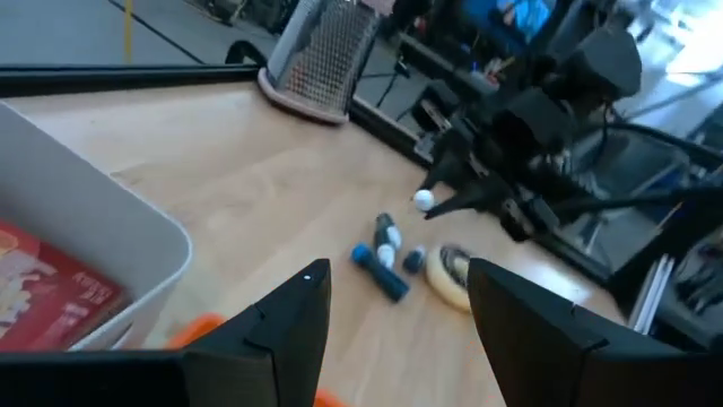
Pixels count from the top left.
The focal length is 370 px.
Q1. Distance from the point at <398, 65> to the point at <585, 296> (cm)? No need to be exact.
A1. 90 cm.

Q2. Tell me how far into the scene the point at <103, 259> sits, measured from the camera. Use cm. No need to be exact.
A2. 19 cm.

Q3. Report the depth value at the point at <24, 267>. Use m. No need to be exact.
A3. 0.17 m.

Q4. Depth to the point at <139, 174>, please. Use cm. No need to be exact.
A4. 31 cm.

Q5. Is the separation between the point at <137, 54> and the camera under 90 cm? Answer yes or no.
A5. No.

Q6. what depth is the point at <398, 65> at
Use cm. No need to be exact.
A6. 120 cm.

